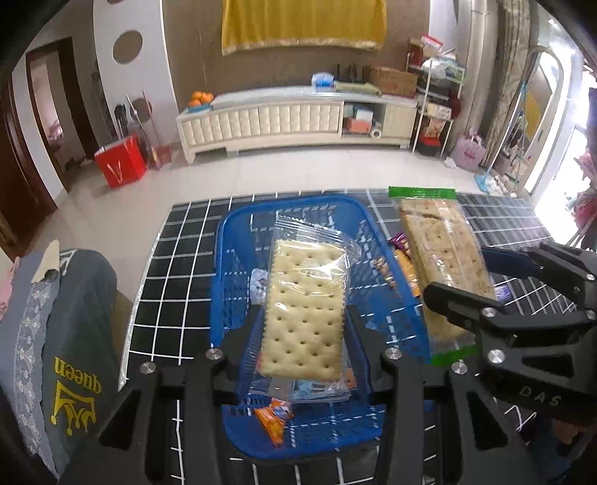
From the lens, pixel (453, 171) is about 137.7 cm away.
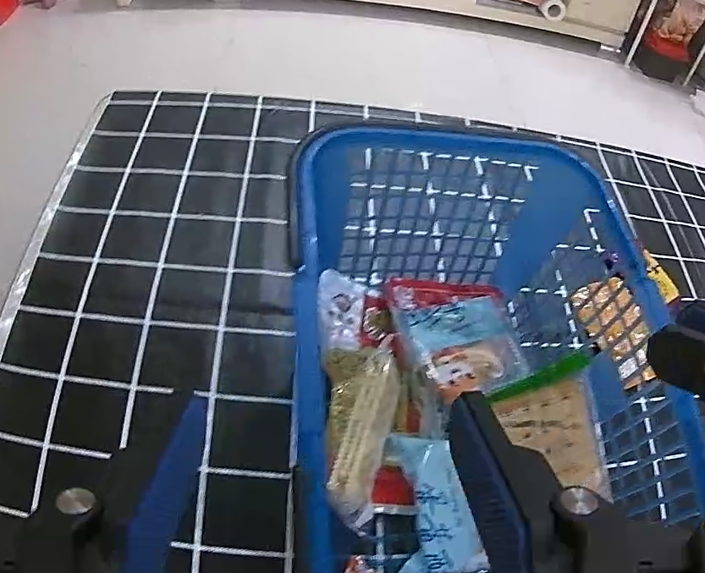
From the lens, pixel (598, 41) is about 148.2 cm away.
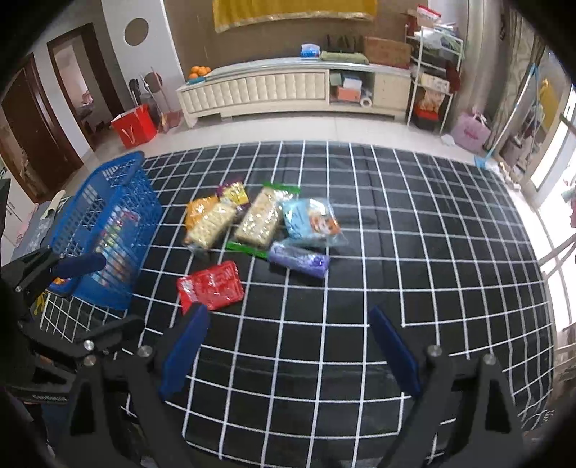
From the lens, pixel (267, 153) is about 42.9 cm away.
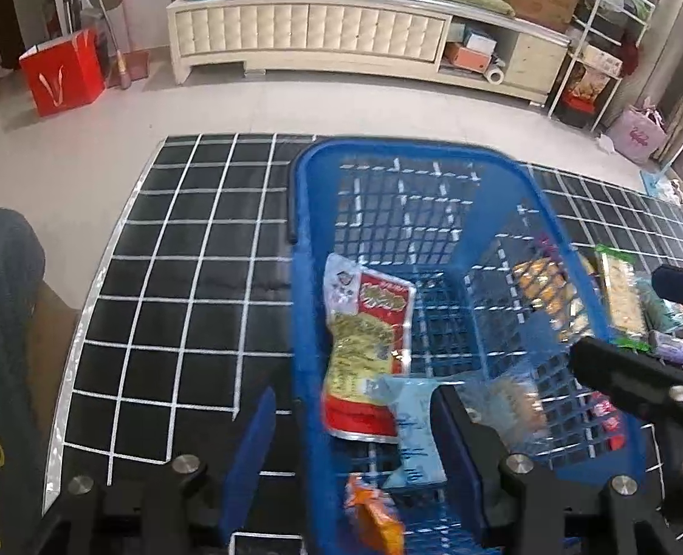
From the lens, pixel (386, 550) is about 13.3 cm away.
